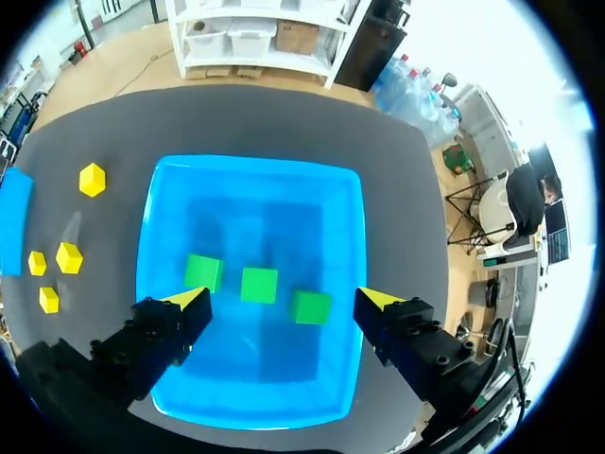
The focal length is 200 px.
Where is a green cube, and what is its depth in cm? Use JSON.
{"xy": [259, 281], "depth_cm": 16.2}
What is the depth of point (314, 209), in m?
0.215
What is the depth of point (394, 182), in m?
0.253
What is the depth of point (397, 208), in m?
0.243
